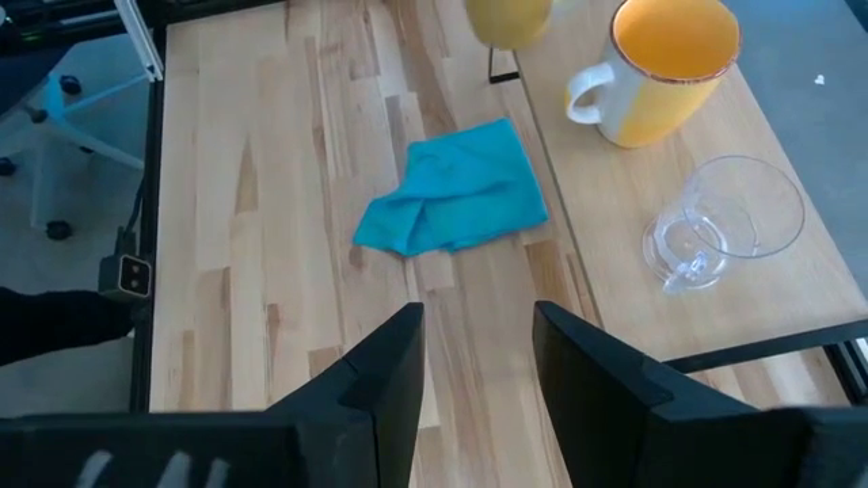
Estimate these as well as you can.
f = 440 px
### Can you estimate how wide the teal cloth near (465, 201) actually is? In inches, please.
approximately 5.6 inches

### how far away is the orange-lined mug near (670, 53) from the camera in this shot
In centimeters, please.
approximately 33.5 centimeters

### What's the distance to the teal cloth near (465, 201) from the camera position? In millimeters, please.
approximately 531 millimeters

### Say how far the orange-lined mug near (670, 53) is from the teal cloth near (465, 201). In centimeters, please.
approximately 26.3 centimeters

